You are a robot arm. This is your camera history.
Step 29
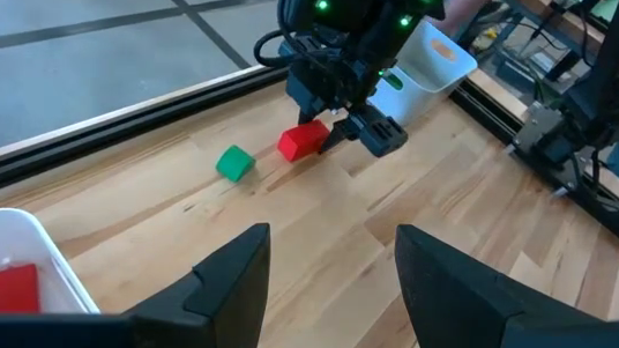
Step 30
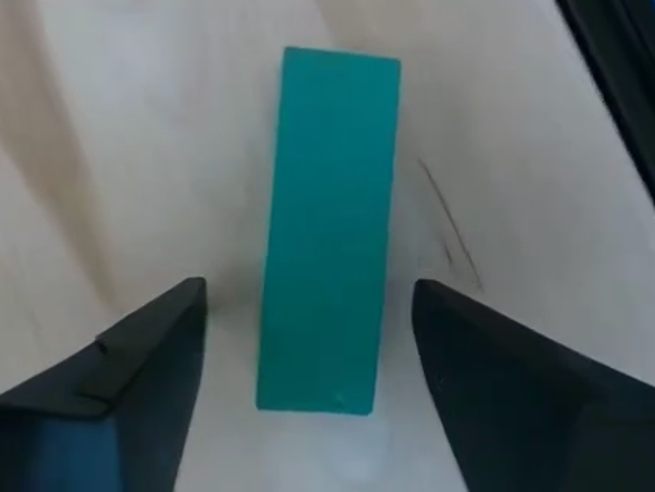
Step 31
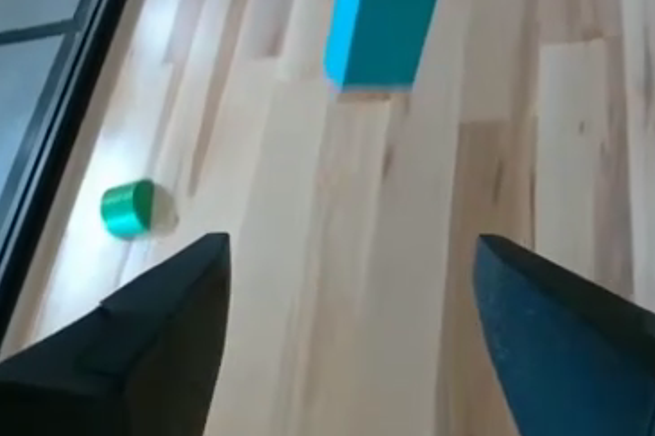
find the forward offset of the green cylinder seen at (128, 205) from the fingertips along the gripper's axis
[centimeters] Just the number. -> 27.4
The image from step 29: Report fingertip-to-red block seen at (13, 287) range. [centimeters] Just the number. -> 29.3
